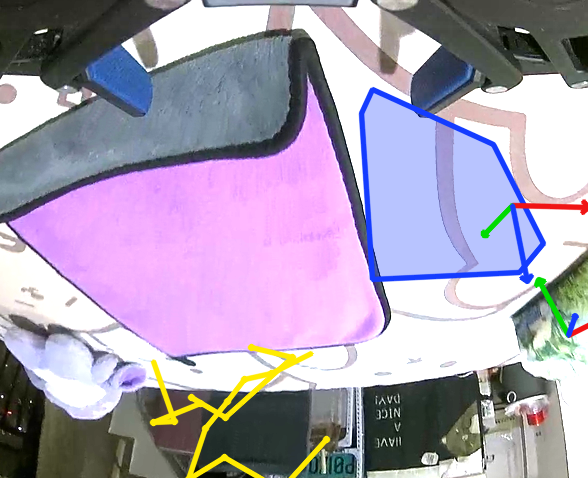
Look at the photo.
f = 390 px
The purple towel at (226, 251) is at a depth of 29.5 cm.
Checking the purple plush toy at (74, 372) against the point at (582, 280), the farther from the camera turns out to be the purple plush toy at (74, 372).
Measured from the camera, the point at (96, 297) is 37.9 cm away.
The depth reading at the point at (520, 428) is 187.7 cm.
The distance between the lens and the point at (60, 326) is 48.2 cm.
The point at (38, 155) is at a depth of 20.9 cm.
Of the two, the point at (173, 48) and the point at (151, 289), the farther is the point at (151, 289).
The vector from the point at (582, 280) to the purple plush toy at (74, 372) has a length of 62.0 cm.
